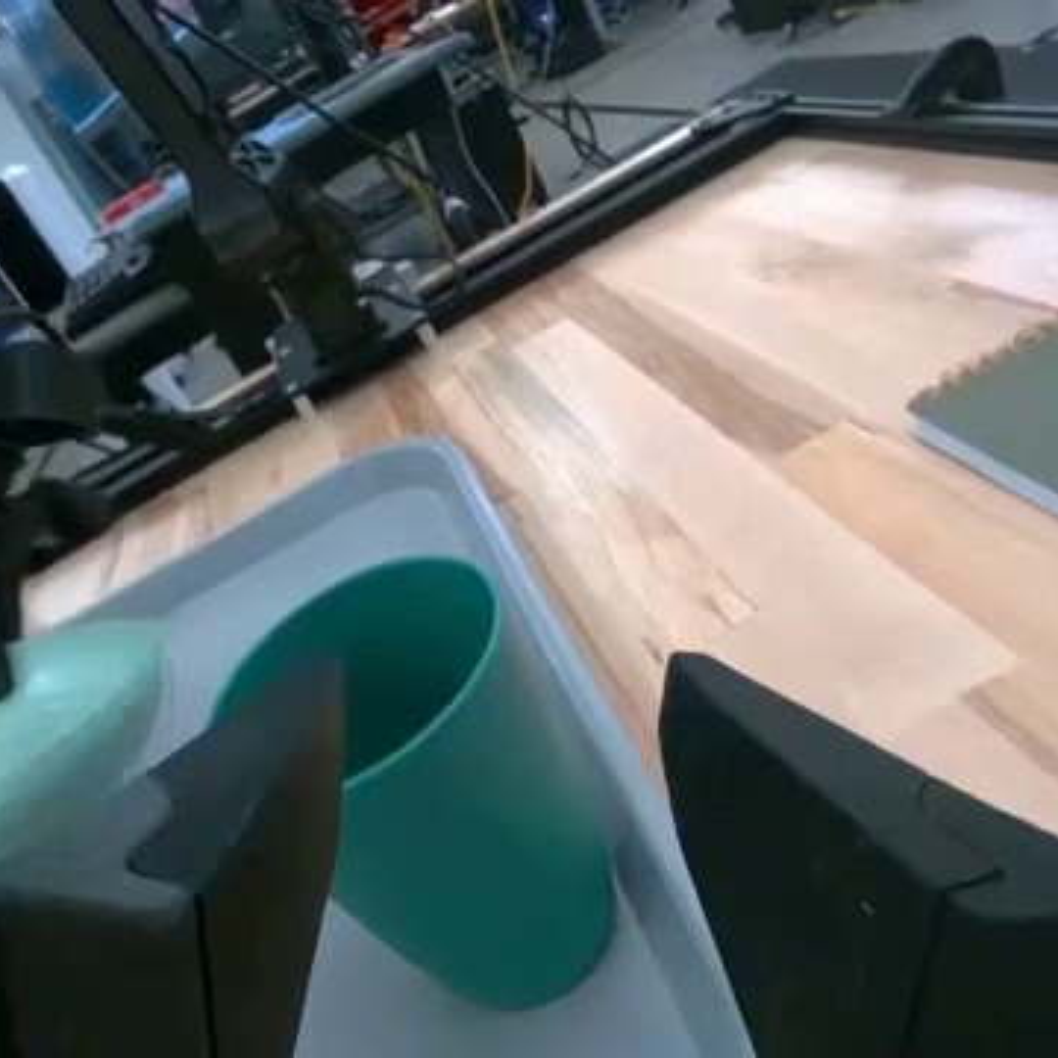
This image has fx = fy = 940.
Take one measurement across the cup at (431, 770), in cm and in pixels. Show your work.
Actual size ≈ 12.4 cm
Opposite edges: (320, 593), (569, 989)
Apparent size = √((569 - 320)² + (989 - 593)²) = 468 px
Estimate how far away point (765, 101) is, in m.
0.748
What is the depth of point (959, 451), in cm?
33.7
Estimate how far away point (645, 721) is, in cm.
31.5
